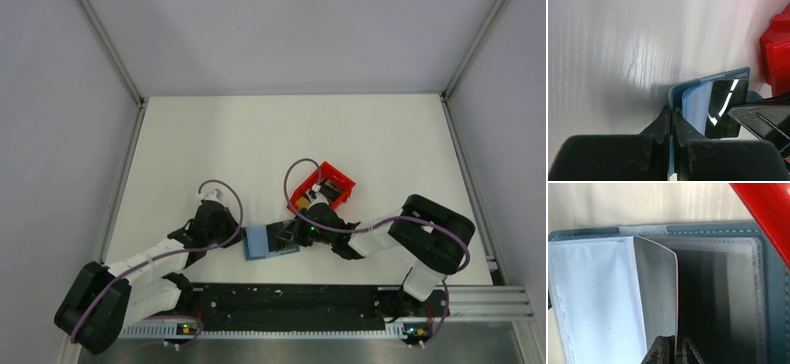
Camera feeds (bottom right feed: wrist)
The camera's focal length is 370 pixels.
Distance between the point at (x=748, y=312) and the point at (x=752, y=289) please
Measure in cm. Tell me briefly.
I get 0.8 centimeters.

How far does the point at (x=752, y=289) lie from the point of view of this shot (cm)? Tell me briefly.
It's roughly 11.9 centimeters from the lens.

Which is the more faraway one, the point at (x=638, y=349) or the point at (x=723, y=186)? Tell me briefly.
Farther: the point at (x=638, y=349)

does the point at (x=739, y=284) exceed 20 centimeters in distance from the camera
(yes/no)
No.

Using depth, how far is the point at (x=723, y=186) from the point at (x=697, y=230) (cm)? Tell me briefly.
The distance is about 2.1 centimeters.

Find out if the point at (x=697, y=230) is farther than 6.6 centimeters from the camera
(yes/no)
Yes.

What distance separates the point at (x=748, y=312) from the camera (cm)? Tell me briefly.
Depth: 12.2 centimeters.

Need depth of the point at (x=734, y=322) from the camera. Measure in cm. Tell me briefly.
Approximately 12.9 centimeters.

